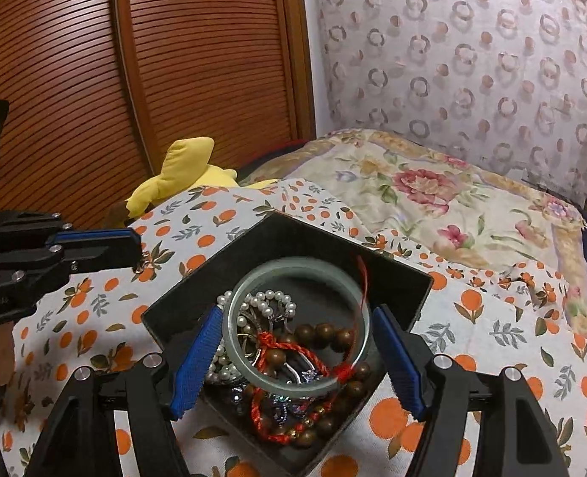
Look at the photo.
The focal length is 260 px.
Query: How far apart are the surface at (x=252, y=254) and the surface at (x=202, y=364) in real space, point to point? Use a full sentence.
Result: The estimated distance from the surface at (x=202, y=364) to the surface at (x=252, y=254) is 4.6 inches.
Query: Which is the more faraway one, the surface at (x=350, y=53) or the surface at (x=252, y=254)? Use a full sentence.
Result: When the surface at (x=350, y=53) and the surface at (x=252, y=254) are compared by camera distance, the farther is the surface at (x=350, y=53).
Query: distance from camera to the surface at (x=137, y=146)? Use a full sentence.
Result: The distance between the camera and the surface at (x=137, y=146) comes out to 27.1 inches.
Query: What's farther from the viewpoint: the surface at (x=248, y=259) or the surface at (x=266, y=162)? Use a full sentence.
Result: Comparing the surface at (x=266, y=162) and the surface at (x=248, y=259), the more distant object is the surface at (x=266, y=162).
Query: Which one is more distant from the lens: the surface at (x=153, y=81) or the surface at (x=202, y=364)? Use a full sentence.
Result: Between the surface at (x=153, y=81) and the surface at (x=202, y=364), the one lying at greater depth is the surface at (x=153, y=81).
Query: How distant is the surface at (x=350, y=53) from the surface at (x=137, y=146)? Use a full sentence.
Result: The surface at (x=137, y=146) and the surface at (x=350, y=53) sit about 67.6 inches from each other.
